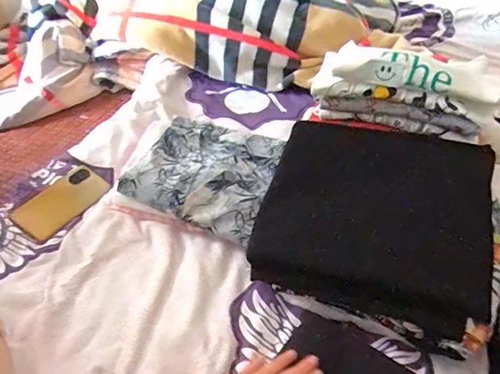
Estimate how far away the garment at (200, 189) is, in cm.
69.5
